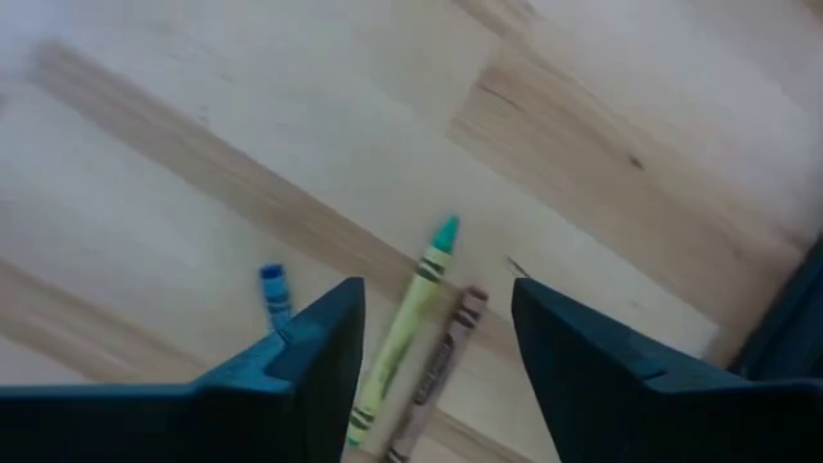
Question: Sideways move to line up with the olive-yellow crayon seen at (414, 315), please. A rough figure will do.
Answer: Roughly 10 millimetres to the left.

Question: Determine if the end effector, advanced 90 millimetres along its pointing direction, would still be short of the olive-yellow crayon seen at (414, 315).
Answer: no

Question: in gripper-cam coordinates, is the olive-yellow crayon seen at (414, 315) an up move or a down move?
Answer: Down, toward the olive-yellow crayon seen at (414, 315).

